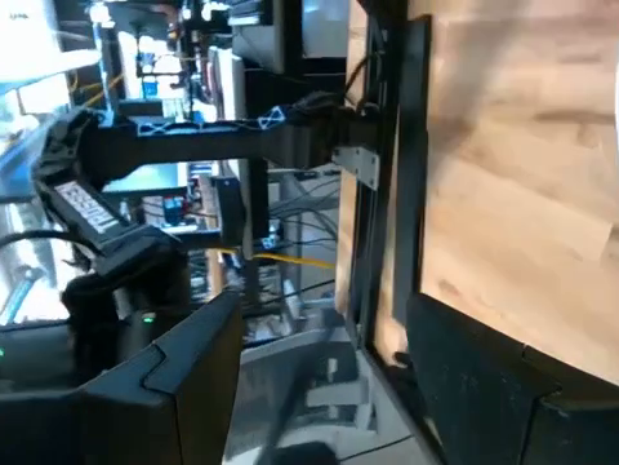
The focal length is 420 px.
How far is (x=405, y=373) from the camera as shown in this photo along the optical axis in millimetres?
578

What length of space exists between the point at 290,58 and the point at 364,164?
352 mm

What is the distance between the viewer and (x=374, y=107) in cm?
56.7

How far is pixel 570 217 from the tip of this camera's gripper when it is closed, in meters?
0.296

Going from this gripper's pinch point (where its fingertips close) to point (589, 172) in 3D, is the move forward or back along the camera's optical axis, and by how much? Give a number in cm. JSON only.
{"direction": "forward", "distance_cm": 19.9}

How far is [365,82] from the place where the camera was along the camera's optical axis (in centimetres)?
59.1

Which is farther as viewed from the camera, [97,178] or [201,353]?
[97,178]

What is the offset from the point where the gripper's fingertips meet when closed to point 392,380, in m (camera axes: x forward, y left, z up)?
(0.532, -0.120, -0.207)

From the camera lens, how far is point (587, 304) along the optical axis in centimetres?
32.3

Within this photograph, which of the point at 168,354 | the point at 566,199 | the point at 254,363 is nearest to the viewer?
the point at 168,354

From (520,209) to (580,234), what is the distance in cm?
6.1

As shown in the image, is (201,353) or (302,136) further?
(302,136)

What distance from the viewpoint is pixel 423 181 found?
51.4 cm

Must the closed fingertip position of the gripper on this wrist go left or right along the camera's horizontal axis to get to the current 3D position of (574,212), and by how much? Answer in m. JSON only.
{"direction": "right", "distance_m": 0.197}

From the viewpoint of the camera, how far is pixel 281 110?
0.529 metres

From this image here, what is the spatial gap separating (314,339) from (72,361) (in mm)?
1444

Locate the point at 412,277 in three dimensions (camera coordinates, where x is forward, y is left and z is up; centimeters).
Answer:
(55.6, -13.5, -5.9)

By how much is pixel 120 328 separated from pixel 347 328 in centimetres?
54.6

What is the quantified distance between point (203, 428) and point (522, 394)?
0.050 metres

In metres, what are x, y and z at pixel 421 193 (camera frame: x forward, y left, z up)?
(0.519, -0.137, 0.048)

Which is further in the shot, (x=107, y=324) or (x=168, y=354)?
(x=107, y=324)

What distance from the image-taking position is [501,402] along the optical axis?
69mm

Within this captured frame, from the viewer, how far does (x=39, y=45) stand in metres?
3.729

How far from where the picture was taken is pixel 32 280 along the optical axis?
3616mm

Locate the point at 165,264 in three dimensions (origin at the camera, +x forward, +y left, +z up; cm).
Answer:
(30.6, 10.7, -2.3)

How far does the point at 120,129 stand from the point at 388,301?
1.449ft

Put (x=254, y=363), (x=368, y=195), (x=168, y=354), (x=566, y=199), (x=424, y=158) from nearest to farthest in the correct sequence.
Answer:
(x=168, y=354) → (x=566, y=199) → (x=424, y=158) → (x=368, y=195) → (x=254, y=363)
